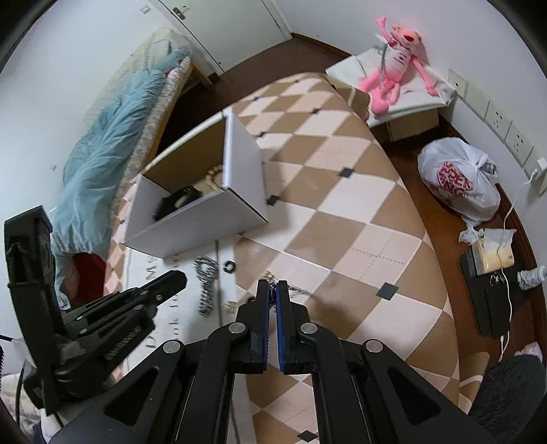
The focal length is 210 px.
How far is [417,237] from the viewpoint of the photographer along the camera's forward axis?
5.68 inches

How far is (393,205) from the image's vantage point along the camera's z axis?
16.3 centimetres

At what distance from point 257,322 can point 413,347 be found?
5.04 inches

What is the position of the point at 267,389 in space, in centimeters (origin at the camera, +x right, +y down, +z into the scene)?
(-0.4, 14.1, 15.2)

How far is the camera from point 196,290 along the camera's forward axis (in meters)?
0.23

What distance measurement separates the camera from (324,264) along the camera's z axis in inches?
6.89

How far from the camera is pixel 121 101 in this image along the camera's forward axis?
1242 millimetres

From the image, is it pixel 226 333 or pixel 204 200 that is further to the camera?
pixel 204 200

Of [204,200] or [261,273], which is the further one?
[261,273]

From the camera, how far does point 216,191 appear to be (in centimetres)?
16.4

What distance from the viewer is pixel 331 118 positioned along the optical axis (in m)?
0.23

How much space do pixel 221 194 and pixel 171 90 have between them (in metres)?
1.31

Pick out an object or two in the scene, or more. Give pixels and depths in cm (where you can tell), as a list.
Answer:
- teal blanket [103,160]: 48.3 cm
- white plastic bag [457,180]
- pink plush toy [394,71]: 46.8 cm

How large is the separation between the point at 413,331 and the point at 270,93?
1.324 feet

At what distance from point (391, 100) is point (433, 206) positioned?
35.2 cm

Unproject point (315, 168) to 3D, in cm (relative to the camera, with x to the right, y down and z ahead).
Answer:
(4.7, -6.9, 21.6)

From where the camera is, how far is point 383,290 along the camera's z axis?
14.4cm

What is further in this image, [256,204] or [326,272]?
[256,204]
